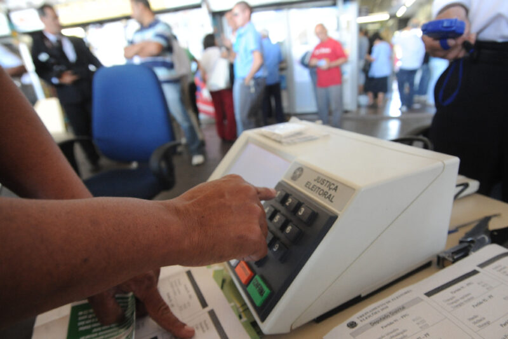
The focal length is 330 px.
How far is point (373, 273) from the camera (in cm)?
87.7
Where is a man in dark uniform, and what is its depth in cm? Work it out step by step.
Position in the image: (67, 74)
Edges: (43, 4), (98, 168)
Size in pixels = √((98 − 43)² + (168 − 4)²) = 173 px
Actual size ≈ 158.0 cm
Distance from the camera = focal length × actual size / size in pixels = 330 × 158.0 / 173 = 301.4 cm
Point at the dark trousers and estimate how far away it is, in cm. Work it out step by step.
Position in the image: (82, 126)
Edges: (74, 103), (94, 164)
Size in pixels = √((94 − 74)² + (164 − 103)²) = 64 px
Actual size ≈ 62.8 cm
Distance from the camera = focal length × actual size / size in pixels = 330 × 62.8 / 64 = 323.8 cm
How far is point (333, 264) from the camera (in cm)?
82.9
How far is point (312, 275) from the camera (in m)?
0.818
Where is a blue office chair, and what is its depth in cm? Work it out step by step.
Position in the image: (129, 133)
Edges: (124, 65), (134, 197)
Size in pixels = √((134 − 124)² + (197 − 65)²) = 132 px
Actual size ≈ 76.9 cm
Distance from the camera = focal length × actual size / size in pixels = 330 × 76.9 / 132 = 192.3 cm
